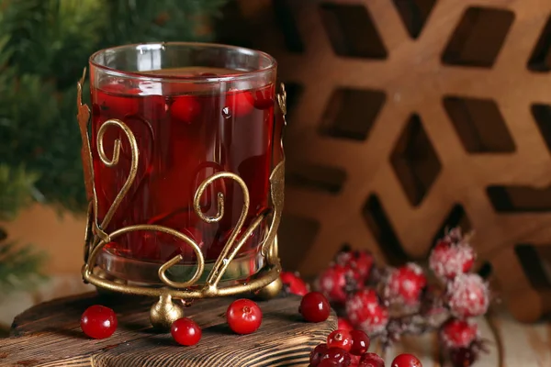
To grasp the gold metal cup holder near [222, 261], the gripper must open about 3.5 in.
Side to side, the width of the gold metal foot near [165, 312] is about 0.5 in.
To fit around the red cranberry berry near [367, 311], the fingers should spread 0.7 in.
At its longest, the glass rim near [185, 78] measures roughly 2.9 in.
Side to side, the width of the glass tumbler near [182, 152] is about 3.0 in.
